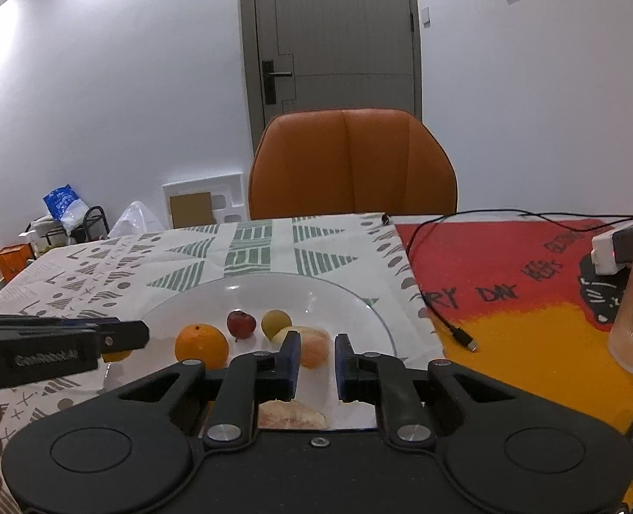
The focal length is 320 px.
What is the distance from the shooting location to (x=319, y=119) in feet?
2.420

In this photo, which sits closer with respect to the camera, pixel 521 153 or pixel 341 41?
pixel 521 153

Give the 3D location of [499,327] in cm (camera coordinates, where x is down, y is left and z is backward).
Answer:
(6.7, -17.6, -27.1)

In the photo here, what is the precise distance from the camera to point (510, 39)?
2.278 ft

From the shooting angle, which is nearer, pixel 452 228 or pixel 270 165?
pixel 452 228

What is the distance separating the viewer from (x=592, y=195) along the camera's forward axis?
54.9 cm

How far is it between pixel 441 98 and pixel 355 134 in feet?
2.832

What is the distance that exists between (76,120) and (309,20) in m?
1.466

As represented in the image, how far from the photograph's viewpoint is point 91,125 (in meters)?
1.460

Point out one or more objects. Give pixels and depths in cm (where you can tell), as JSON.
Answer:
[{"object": "clear glass plate", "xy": [311, 282]}, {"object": "black cable", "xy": [462, 336]}, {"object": "white charger block", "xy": [610, 249]}, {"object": "pale peach-coloured fruit", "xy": [317, 349]}, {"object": "small red apple", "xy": [241, 324], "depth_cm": 26.2}, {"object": "orange chair", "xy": [354, 163], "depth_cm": 75.9}]

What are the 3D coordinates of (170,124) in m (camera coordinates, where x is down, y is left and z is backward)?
(-0.723, 0.794, -1.522)

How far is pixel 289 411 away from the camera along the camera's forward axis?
189mm

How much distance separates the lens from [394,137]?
73.3 centimetres

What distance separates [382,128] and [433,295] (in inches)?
21.37

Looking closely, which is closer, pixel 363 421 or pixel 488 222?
pixel 363 421

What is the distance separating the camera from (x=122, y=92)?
1.398 m

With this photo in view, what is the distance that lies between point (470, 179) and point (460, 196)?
12.1 cm

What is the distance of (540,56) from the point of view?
597 mm
